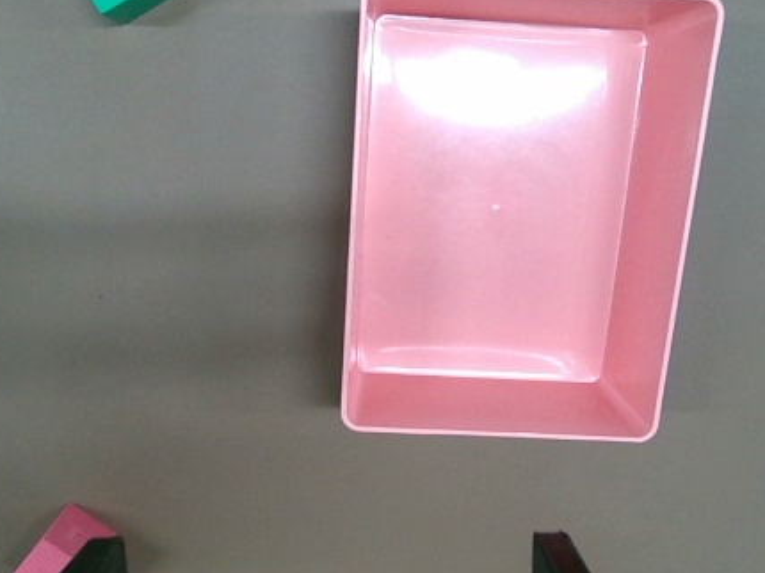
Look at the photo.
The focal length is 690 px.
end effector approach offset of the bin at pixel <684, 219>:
342 mm
